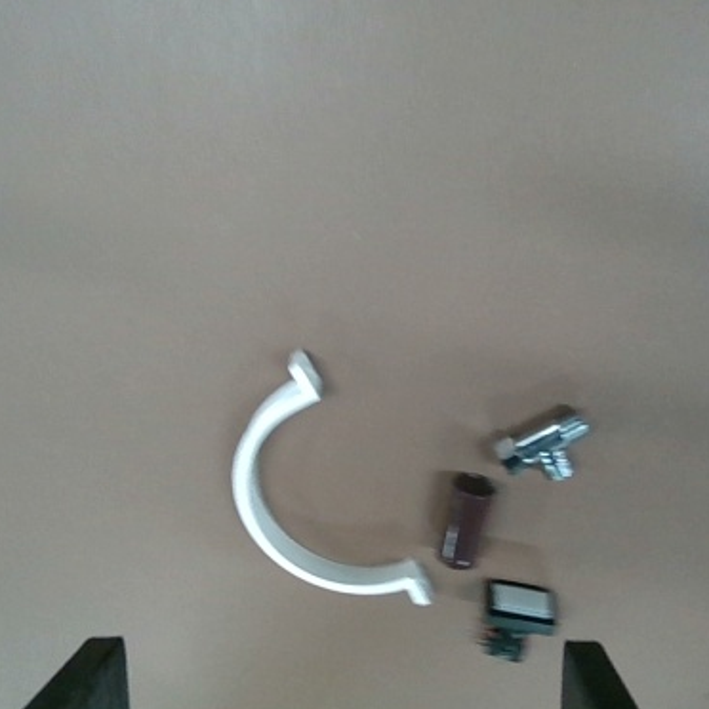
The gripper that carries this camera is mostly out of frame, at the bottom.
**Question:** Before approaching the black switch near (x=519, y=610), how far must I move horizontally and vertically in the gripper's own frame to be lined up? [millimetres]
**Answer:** To line the gripper up with the black switch near (x=519, y=610) in its own frame, it should move 100 millimetres to the right and 114 millimetres down.

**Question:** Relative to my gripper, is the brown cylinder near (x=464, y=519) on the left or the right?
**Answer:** Right, I think.

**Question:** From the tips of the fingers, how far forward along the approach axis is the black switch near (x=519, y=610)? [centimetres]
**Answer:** 34.5 centimetres.

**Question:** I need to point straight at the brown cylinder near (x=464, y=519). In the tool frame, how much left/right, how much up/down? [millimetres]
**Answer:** It's 58 millimetres to the right and 44 millimetres down.

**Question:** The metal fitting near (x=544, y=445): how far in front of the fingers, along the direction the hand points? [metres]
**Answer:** About 0.313 metres, forward only.

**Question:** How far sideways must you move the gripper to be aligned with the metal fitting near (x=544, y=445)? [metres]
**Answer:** It comes to 0.108 metres to the right.

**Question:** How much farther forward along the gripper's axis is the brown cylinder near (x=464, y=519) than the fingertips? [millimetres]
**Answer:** 325 millimetres from the fingertips.

